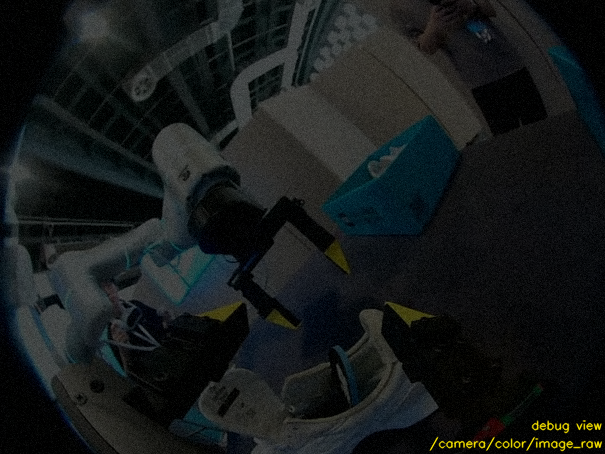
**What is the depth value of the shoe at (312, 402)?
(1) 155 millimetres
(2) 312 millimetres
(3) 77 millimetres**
(1)

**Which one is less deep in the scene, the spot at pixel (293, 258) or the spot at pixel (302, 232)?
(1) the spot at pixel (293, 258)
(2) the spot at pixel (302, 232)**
(2)

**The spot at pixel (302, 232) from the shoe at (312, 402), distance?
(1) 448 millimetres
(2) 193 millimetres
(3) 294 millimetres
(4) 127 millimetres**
(2)

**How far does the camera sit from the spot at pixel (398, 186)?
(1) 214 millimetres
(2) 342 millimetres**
(2)

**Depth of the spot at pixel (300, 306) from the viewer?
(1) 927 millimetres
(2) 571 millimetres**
(2)

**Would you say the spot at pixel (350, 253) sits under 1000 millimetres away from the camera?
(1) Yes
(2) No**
(1)

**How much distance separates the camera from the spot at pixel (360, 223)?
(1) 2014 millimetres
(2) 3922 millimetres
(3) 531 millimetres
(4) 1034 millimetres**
(3)

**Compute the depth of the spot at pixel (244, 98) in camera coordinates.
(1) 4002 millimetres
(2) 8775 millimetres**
(1)

